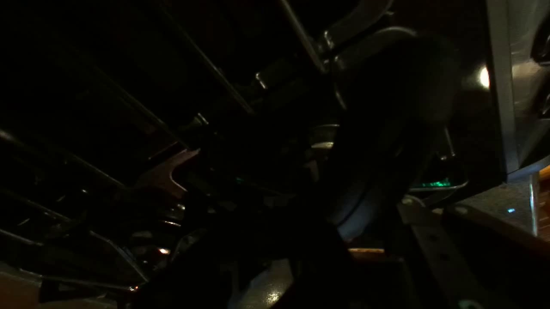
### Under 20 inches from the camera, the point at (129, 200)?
Yes.

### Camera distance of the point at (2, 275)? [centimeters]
About 40.3 centimeters.

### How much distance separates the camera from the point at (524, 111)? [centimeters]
It's about 29.9 centimeters away.

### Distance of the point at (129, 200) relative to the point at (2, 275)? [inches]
approx 10.7 inches

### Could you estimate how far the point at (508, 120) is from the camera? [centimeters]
Maybe 30.0 centimeters.

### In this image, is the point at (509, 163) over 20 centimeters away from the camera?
Yes.

